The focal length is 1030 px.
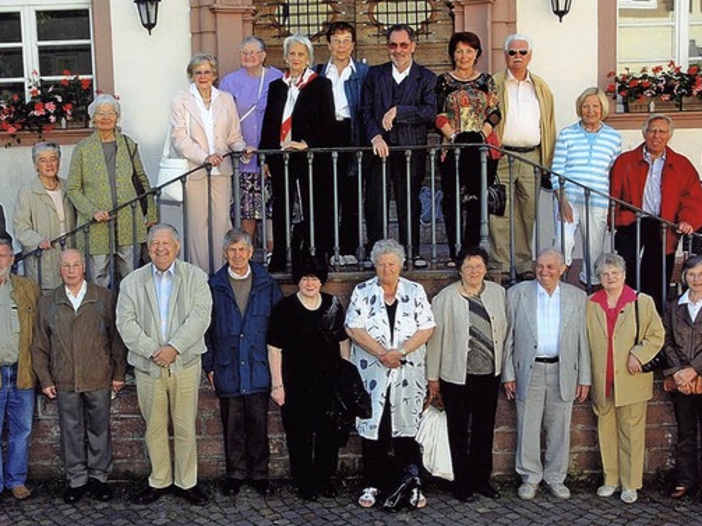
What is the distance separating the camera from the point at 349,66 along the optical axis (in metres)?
6.88

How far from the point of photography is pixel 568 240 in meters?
7.13

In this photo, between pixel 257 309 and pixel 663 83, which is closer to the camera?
pixel 257 309

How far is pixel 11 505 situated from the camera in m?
6.08

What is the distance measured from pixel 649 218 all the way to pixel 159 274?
3.14 meters

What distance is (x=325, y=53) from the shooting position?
893 cm

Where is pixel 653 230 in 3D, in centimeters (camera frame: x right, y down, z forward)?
(198, -21, 675)

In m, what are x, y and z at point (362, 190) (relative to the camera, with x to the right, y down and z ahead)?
(0.07, -0.48, 6.79)

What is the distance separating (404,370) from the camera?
6.07m

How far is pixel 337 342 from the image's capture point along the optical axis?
20.1ft

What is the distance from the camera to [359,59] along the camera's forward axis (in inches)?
351

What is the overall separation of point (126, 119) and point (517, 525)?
4960 mm

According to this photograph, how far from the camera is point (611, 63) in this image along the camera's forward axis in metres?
8.69

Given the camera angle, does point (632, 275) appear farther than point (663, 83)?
No

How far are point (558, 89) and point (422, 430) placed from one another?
375 centimetres

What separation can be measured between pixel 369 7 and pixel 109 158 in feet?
10.2

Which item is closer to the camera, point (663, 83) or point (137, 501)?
point (137, 501)

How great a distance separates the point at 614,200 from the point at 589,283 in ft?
1.85

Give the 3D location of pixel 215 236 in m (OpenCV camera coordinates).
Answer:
(-0.93, -0.18, 7.05)

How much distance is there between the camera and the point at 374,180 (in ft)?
22.4

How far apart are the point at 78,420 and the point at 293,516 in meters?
1.46
